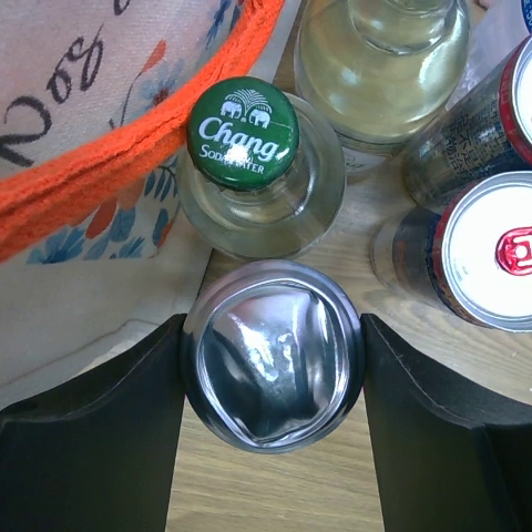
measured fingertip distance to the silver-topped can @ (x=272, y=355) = 29 mm
